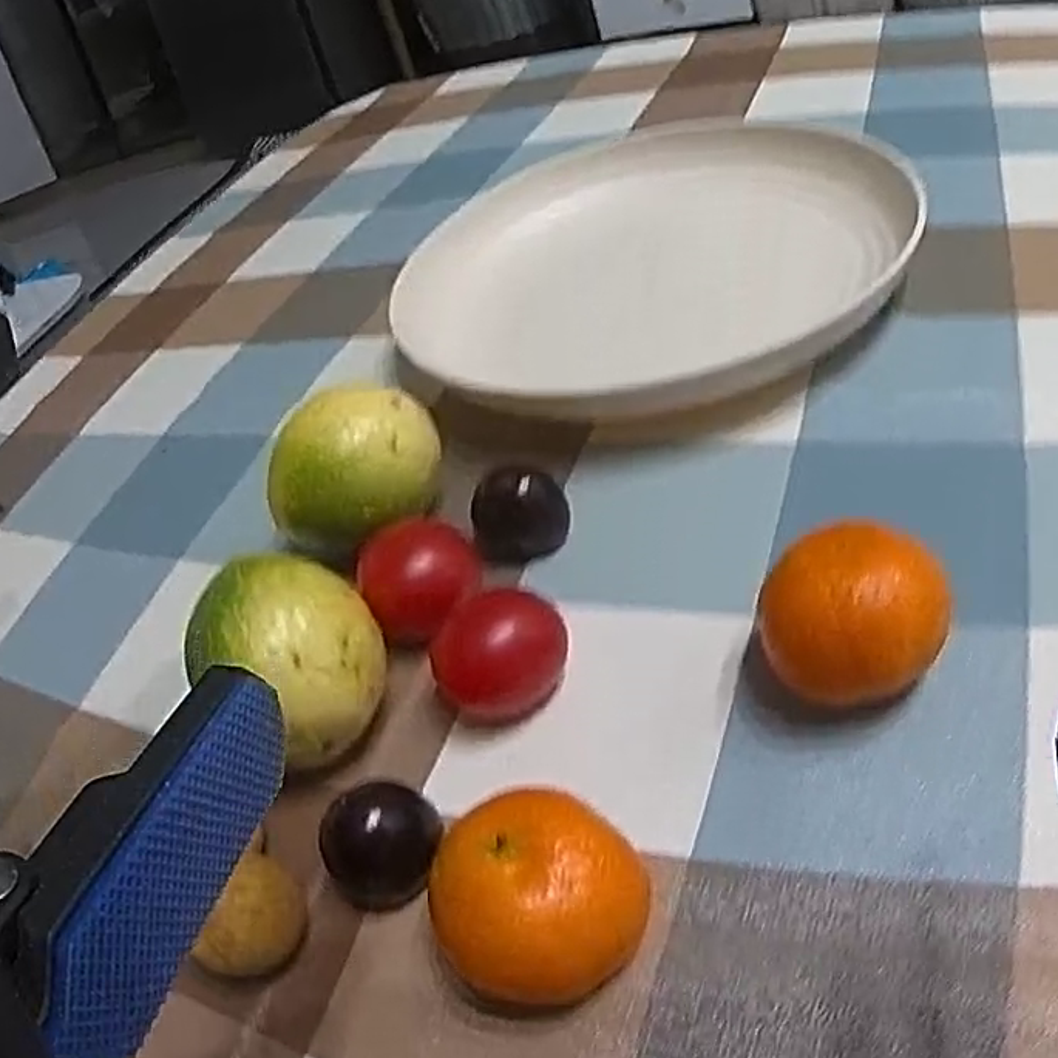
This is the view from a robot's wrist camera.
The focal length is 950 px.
[request] Quick one: is the red tomato at (499,647) farther from the lens than the round cream plate at (654,272), or closer?
[reply] closer
[request] The larger orange at (533,891) is staying where it is; to get the round cream plate at (654,272) there, must it go farther from the camera or closer to it?
[reply] closer
[request] In image coordinates, must the larger orange at (533,891) move up or down to reach the red tomato at (499,647)?
[reply] up
[request] To get to the larger orange at (533,891), does the round cream plate at (654,272) need to travel up or down in the frame?
[reply] down
[request] Is the red tomato at (499,647) too wide for the fingers, given they open to 22 mm?
[reply] yep
